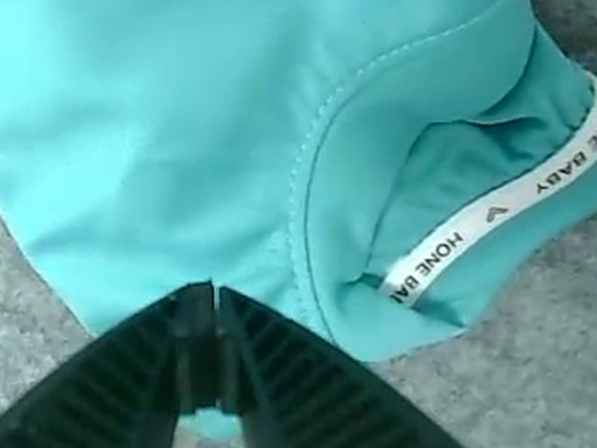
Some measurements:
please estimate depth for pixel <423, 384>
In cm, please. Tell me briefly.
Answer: Pixel <423, 384> sits 21.9 cm from the camera.
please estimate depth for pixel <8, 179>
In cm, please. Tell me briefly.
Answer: Pixel <8, 179> sits 17.2 cm from the camera.
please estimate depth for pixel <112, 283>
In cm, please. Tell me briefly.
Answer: Pixel <112, 283> sits 18.0 cm from the camera.
